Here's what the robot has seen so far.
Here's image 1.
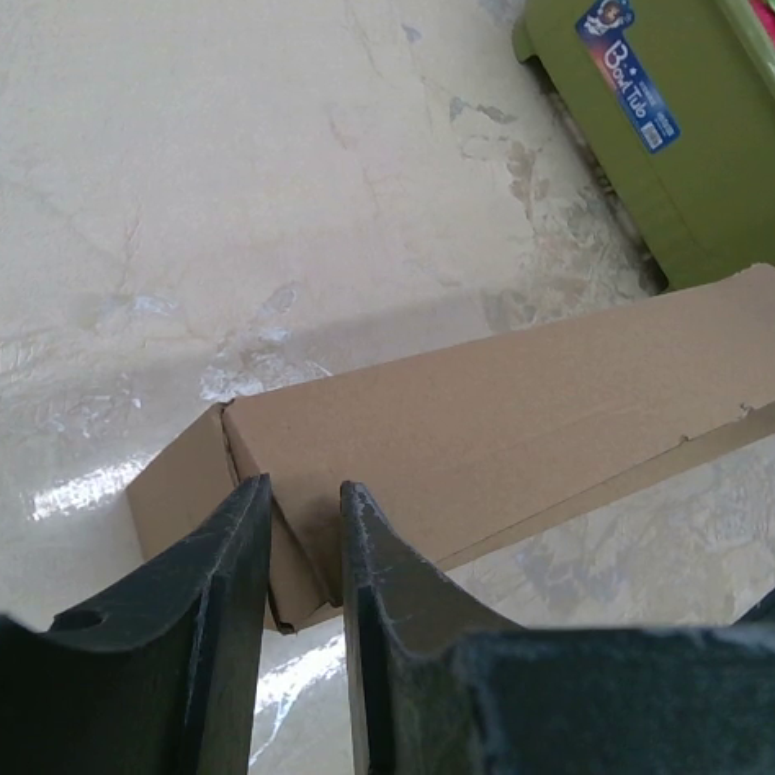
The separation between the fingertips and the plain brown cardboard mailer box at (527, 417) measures 7.8 cm.
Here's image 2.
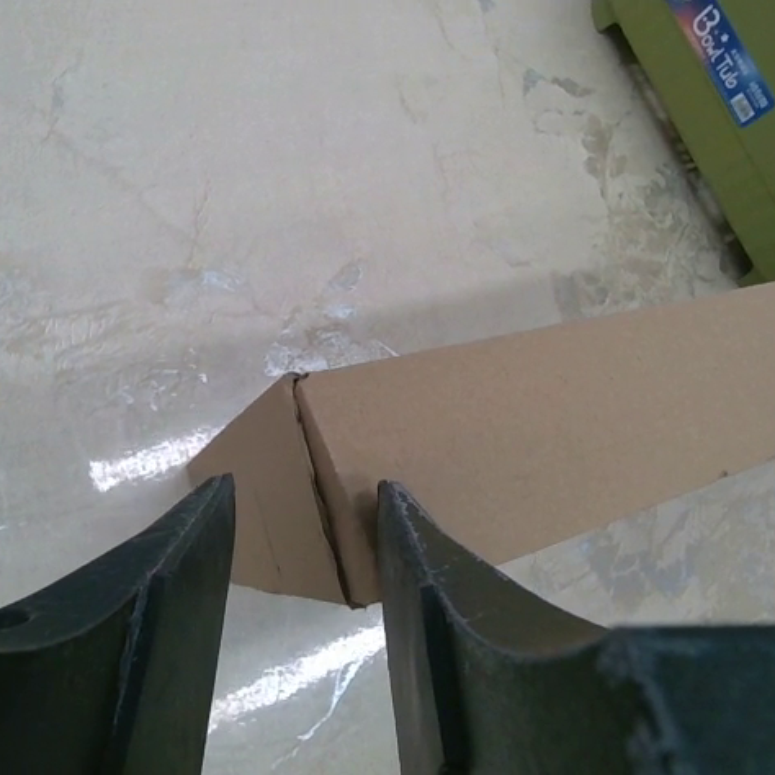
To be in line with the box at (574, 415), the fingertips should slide 7.9 cm right.
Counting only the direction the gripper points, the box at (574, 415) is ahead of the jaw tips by 4.0 cm.
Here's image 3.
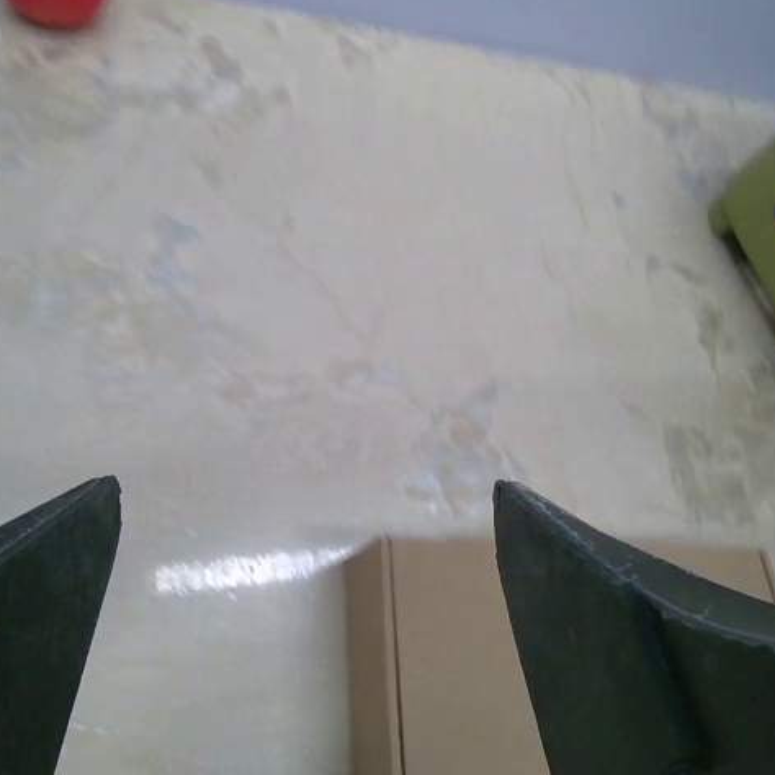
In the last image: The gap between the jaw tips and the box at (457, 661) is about 20.5 cm.
